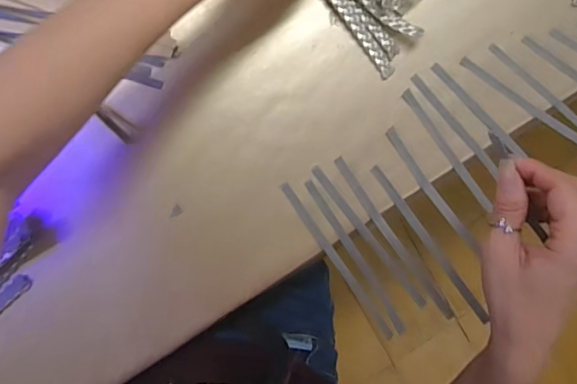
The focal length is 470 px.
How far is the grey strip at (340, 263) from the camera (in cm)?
42.6
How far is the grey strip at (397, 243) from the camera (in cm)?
42.4
